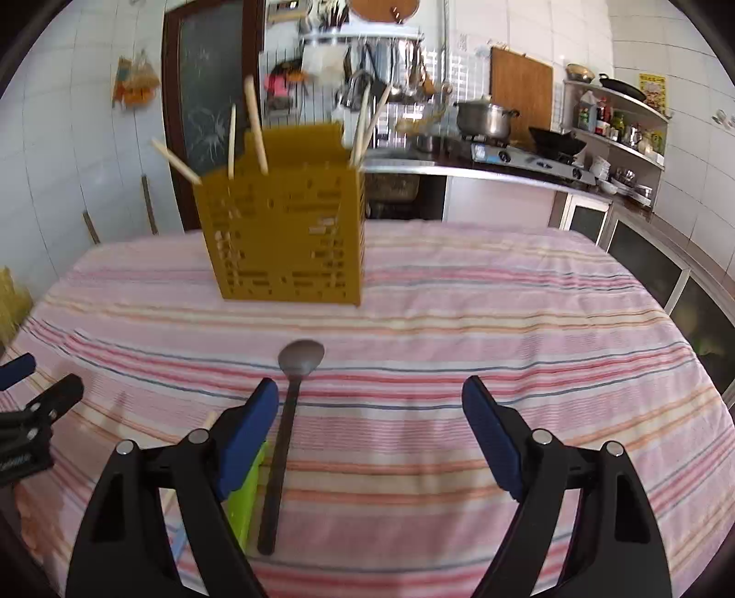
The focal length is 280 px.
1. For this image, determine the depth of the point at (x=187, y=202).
about 141.0 cm
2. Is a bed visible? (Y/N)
N
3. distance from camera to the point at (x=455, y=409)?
about 17.4 cm
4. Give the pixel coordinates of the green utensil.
(x=246, y=497)
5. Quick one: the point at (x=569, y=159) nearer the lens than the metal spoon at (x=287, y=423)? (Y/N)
N
